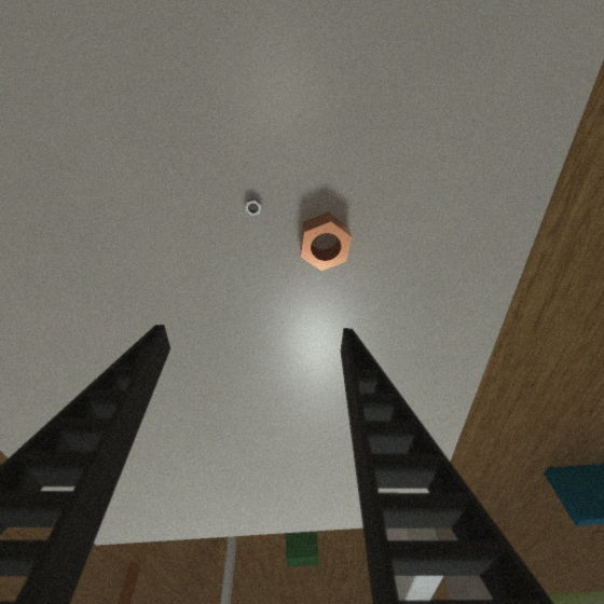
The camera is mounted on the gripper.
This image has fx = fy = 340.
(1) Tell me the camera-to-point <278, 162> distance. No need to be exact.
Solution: 216mm
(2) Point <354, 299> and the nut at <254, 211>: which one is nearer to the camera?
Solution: the nut at <254, 211>
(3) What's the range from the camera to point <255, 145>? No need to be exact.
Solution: 209mm
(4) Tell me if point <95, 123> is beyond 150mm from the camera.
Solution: yes
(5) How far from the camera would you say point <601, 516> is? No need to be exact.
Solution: 1768mm
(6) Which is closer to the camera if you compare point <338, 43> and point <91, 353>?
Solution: point <338, 43>
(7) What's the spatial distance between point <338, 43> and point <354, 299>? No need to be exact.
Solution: 168mm
